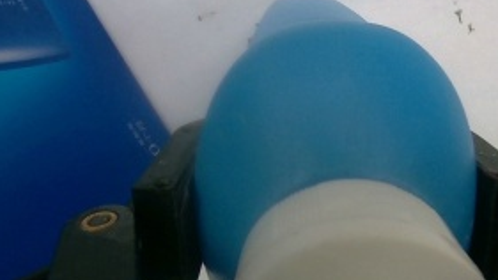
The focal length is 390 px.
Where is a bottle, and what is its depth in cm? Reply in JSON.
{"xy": [334, 163], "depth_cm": 6.8}
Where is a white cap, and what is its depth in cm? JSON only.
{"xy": [357, 266], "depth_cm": 4.9}
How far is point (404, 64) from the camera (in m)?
0.077
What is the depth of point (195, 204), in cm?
8.2
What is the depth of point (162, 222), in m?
0.073
